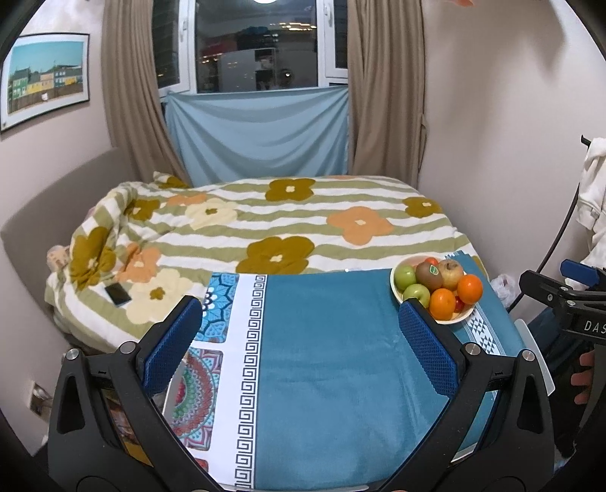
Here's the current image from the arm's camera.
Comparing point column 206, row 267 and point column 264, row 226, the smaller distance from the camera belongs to point column 206, row 267.
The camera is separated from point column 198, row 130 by 56 in.
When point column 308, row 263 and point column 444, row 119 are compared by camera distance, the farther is point column 444, row 119.
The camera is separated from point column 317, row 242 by 35 in.
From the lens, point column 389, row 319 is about 16 in away.
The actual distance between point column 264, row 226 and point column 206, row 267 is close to 13 in.
